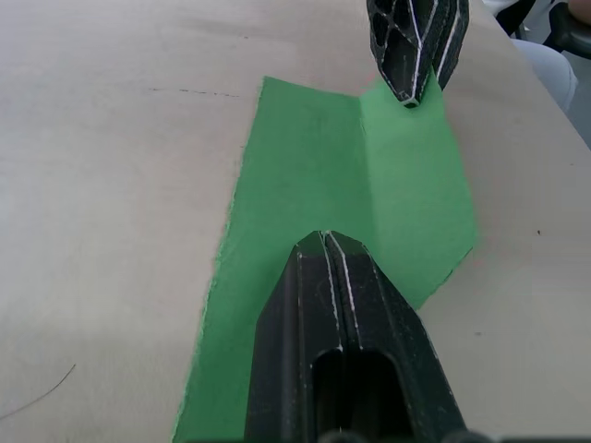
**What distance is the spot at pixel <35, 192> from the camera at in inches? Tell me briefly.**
The depth of the spot at pixel <35, 192> is 4.3 inches.

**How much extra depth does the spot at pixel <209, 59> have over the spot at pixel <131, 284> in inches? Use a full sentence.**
The spot at pixel <209, 59> is more remote from the camera than the spot at pixel <131, 284> by 2.8 inches.

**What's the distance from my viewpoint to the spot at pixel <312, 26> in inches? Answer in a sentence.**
The distance from the camera to the spot at pixel <312, 26> comes out to 8.0 inches.

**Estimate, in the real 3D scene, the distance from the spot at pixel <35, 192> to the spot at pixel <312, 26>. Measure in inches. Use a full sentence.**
In the real scene, the spot at pixel <35, 192> and the spot at pixel <312, 26> are separated by 6.4 inches, point to point.

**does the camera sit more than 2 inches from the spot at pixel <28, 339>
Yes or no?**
yes

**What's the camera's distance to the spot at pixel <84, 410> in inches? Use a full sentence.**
The spot at pixel <84, 410> appears at a camera distance of 3.1 inches.

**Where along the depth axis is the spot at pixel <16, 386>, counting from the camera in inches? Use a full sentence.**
Measured from the camera, the spot at pixel <16, 386> is 3.1 inches away.

